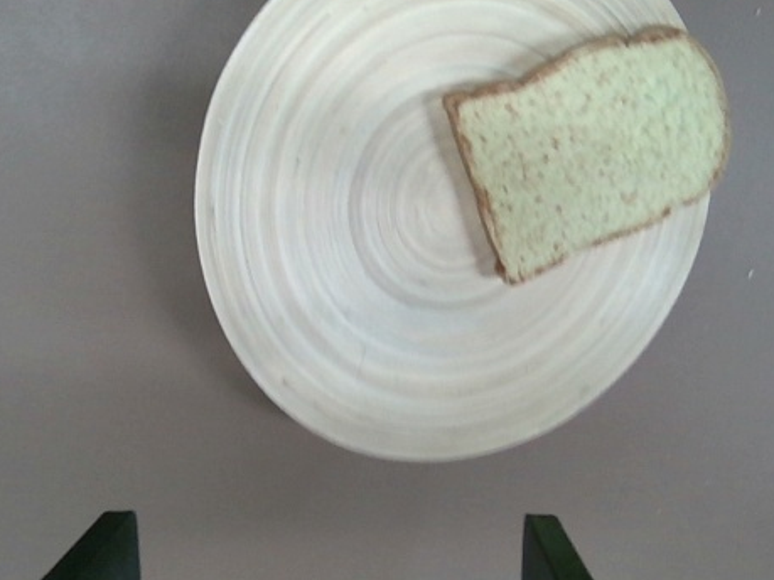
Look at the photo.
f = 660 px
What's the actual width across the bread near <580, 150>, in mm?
143
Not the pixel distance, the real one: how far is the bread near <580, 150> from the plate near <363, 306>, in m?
0.152
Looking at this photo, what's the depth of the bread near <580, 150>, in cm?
36.6
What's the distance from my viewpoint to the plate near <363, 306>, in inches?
15.2
